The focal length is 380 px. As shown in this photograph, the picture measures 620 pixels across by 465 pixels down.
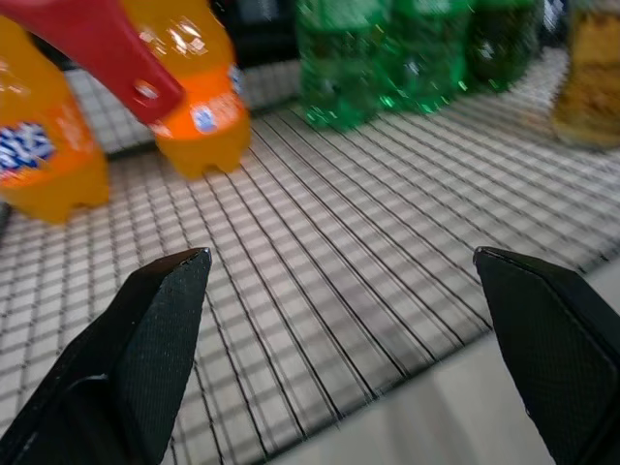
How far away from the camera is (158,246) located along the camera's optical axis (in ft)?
0.641

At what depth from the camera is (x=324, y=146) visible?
257 mm

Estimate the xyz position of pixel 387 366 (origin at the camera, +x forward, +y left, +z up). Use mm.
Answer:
(126, -25, -44)

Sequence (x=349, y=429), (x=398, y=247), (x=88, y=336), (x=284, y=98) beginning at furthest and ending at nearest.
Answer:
1. (x=284, y=98)
2. (x=398, y=247)
3. (x=349, y=429)
4. (x=88, y=336)

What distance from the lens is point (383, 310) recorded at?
0.145m

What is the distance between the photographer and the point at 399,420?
0.366 ft

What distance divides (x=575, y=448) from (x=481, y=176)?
0.163 m

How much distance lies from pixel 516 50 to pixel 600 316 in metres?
0.276

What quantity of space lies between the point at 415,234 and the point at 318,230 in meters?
0.046

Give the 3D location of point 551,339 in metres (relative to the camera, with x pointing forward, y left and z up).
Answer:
(0.070, -0.045, -0.020)

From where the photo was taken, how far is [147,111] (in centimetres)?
13.3

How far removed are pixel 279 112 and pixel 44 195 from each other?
0.177 m

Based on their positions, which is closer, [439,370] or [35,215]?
[439,370]

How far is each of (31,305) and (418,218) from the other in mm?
185

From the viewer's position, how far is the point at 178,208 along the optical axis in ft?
0.725

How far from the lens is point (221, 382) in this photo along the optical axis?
12.9cm

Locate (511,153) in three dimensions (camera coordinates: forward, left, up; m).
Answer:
(0.221, -0.116, 0.046)

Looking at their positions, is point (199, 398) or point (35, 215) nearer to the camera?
point (199, 398)

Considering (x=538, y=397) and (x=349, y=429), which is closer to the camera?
(x=538, y=397)

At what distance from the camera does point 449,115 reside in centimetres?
27.2

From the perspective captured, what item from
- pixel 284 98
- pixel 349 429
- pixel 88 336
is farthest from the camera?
pixel 284 98

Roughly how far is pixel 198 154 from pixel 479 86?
217mm

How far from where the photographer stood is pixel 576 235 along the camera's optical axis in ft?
0.529
